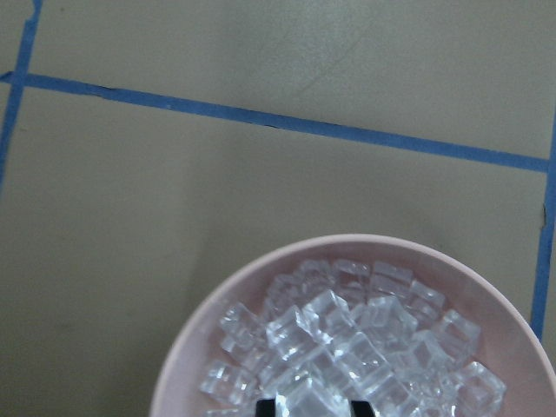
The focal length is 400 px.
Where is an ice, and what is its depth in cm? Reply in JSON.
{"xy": [227, 382], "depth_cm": 24.3}
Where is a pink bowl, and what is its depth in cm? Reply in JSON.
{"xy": [510, 349], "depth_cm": 21.3}
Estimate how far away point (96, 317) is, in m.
0.289
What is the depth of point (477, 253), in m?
0.294
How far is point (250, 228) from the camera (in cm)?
29.4
